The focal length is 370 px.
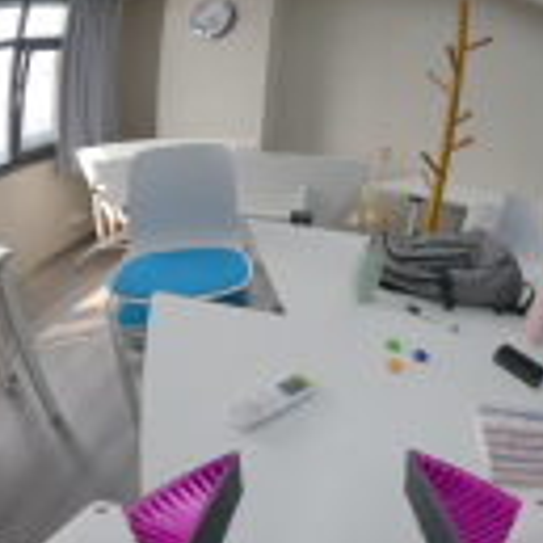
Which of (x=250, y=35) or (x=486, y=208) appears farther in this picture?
(x=250, y=35)

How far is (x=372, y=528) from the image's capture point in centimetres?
37.7

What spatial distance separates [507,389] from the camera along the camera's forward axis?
61.3cm

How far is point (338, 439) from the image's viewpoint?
1.707 ft

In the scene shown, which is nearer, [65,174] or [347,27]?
[347,27]

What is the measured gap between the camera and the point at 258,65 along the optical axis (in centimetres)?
239.0

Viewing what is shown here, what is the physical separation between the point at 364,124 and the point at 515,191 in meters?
1.336

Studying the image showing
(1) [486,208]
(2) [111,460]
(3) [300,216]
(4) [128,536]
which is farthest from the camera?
(1) [486,208]

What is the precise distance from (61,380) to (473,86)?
11.045ft

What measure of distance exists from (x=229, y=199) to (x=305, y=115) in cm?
183.5

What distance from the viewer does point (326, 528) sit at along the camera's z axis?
38.2 centimetres

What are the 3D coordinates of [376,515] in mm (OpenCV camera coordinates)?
(131, 321, 394)

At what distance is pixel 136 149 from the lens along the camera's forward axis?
2.371 metres

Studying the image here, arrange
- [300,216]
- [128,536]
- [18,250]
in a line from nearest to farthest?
1. [128,536]
2. [300,216]
3. [18,250]

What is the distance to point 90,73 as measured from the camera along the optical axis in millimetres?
2493

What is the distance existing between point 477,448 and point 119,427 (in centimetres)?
146.6

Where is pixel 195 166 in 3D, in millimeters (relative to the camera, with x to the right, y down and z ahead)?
(-276, -378, 1264)

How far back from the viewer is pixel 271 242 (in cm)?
127.9

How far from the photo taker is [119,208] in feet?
7.374

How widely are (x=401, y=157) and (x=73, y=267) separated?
2861mm

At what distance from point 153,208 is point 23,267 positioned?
206.8 centimetres

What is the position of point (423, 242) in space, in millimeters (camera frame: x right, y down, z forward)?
(424, -92, 983)

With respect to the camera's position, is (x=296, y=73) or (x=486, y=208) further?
(x=296, y=73)
